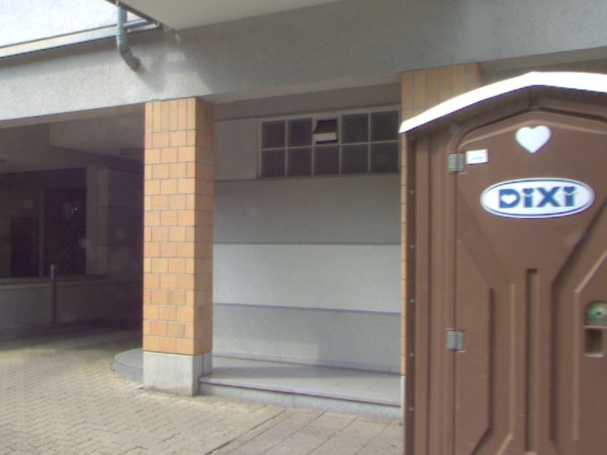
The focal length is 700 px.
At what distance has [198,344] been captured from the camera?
22.1 feet

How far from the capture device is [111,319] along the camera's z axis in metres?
12.4

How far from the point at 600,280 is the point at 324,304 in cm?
463

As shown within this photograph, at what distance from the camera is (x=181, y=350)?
6709 mm

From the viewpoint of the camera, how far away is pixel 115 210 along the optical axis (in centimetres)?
1278

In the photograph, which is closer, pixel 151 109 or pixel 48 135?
pixel 151 109

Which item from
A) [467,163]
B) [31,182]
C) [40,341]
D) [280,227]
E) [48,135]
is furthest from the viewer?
[31,182]

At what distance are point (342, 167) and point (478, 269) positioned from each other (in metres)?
4.40

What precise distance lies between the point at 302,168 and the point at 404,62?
211 centimetres

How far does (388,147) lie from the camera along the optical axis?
747 cm

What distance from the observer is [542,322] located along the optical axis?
3.21 metres

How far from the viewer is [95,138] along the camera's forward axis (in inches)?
423

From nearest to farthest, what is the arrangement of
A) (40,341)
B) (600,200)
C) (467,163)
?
(600,200) < (467,163) < (40,341)

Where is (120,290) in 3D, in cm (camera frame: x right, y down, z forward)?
(-347, 115, 1292)

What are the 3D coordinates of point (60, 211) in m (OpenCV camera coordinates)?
(-6.40, -0.41, 17.70)

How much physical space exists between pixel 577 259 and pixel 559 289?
14cm

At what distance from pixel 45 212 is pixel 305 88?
1102 centimetres

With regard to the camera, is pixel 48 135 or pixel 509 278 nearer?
pixel 509 278

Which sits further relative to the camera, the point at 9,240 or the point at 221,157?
the point at 9,240

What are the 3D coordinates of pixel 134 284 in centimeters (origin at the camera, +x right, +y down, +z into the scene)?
(-330, 107, 1332)

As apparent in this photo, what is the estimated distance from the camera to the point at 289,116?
782 centimetres

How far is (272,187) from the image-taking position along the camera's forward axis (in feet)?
25.8

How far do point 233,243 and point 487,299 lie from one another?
5.00m
